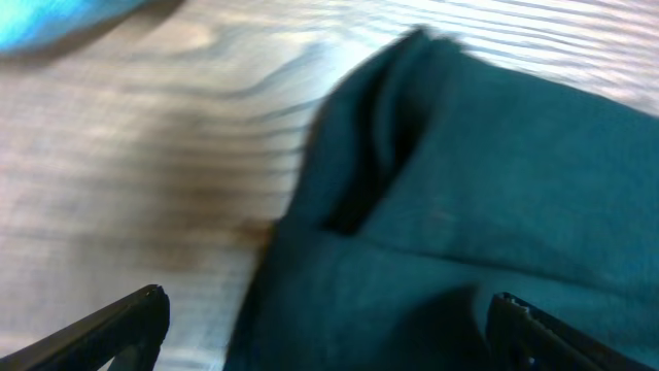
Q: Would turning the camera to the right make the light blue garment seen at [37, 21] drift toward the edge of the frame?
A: yes
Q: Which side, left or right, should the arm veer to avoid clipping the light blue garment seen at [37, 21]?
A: right
